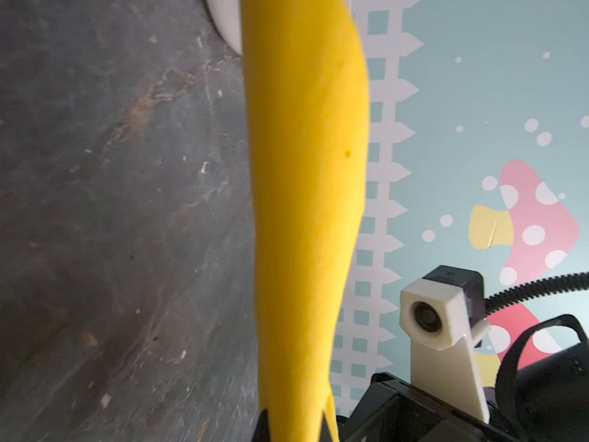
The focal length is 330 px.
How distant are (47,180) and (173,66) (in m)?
0.083

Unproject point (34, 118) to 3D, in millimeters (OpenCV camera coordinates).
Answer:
(-72, -26, 92)

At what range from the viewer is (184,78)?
0.540 feet

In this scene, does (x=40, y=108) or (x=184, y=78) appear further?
(x=184, y=78)

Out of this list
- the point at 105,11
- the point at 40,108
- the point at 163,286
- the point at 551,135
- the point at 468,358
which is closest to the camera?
the point at 40,108

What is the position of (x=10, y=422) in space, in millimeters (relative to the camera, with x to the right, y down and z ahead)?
(-77, 51, 86)

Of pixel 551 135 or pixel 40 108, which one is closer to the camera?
pixel 40 108

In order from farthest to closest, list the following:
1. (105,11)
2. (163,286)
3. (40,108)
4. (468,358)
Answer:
(468,358)
(163,286)
(105,11)
(40,108)

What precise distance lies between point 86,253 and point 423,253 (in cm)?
56.9

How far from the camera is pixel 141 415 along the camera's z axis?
0.454 feet

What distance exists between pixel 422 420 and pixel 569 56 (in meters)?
0.529

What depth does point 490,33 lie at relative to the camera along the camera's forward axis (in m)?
0.493

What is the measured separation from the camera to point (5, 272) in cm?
8.4

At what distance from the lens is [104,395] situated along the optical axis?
0.118 meters

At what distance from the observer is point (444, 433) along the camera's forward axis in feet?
0.578

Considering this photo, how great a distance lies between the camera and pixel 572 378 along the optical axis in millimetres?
209

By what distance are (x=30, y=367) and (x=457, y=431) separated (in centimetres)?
19.9

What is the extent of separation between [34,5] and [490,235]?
619 mm

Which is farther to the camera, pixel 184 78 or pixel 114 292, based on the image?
pixel 184 78

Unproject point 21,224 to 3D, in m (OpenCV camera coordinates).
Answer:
(-0.074, 0.001, 0.089)

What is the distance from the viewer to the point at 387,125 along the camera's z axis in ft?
1.821

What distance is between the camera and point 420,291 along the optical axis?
0.199m

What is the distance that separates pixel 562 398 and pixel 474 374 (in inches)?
2.81
